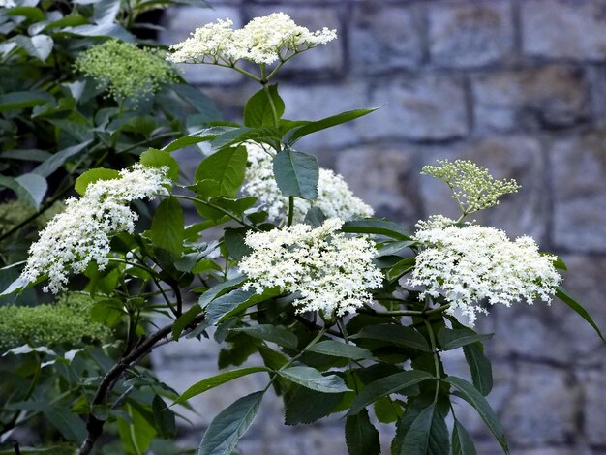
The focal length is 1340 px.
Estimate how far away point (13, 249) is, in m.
1.702
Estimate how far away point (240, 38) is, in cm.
130.0
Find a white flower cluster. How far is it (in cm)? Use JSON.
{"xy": [249, 42], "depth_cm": 128.8}
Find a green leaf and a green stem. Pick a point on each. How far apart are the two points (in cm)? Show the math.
Green leaf: pixel (216, 382), depth ≈ 116.7 cm
Green stem: pixel (435, 356), depth ≈ 124.8 cm
Gap in the image plane ≈ 19.9 cm
Depth gap = 124.8 − 116.7 = 8.1 cm
Total distance = √(gap in the image plane² + depth gap²) = √(19.9² + 8.1²) = 21.5 cm
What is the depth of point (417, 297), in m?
1.314
